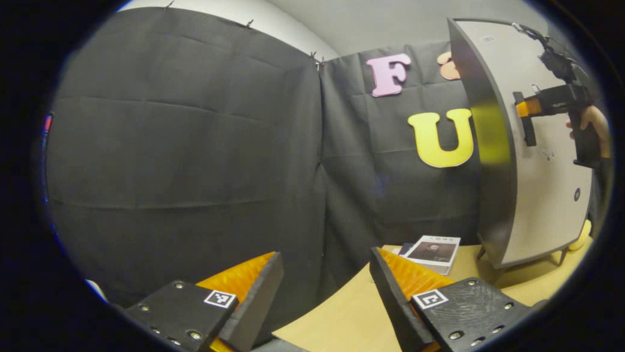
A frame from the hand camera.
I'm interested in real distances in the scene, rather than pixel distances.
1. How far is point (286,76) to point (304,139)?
481 mm
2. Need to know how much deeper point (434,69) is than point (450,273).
Around 343 mm deeper.
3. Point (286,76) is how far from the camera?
1038 mm, roughly.
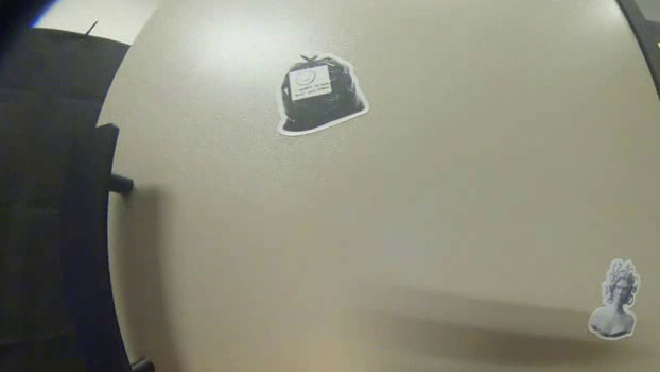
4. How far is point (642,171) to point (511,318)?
135 mm
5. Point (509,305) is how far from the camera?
138 mm, roughly.
